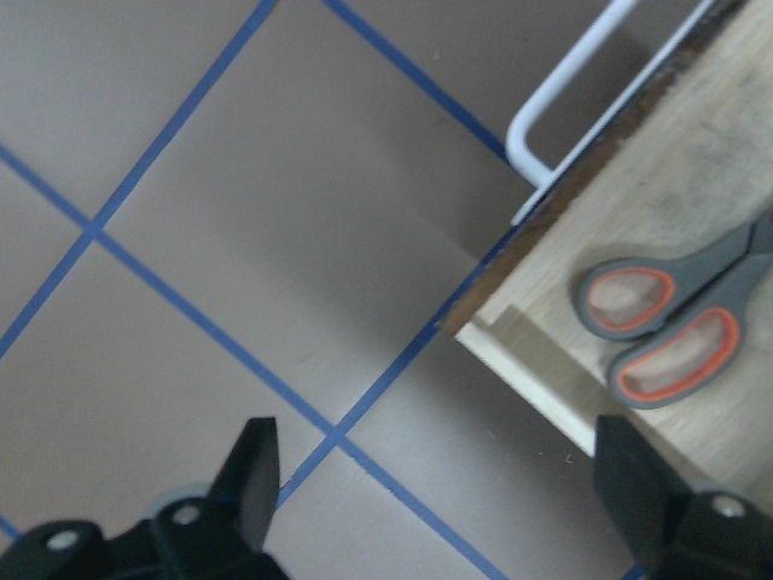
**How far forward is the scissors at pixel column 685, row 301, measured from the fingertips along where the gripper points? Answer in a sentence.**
In the gripper's forward direction, the gap from the tips to the scissors at pixel column 685, row 301 measures 17.4 centimeters.

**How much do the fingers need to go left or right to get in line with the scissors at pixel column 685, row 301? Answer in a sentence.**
The sideways correction needed to align the end effector with the scissors at pixel column 685, row 301 is 15.2 centimeters right.

